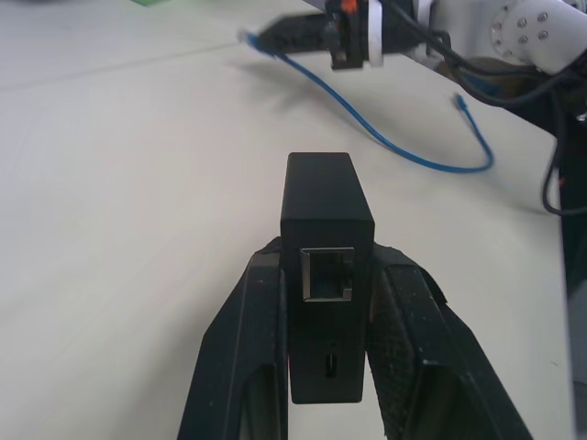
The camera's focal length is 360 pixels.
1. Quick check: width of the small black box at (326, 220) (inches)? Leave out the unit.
0.7
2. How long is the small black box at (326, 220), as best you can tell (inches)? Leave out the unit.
2.7
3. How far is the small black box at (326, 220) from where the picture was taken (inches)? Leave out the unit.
2.9
